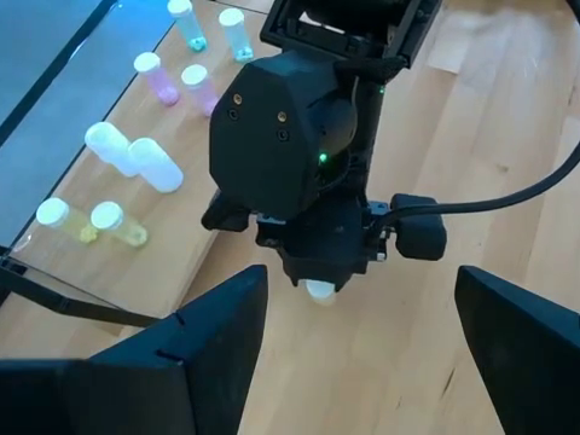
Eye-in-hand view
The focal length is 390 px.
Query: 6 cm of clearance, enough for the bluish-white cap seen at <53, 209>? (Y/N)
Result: Y
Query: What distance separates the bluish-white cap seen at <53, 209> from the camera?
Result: About 36.3 cm
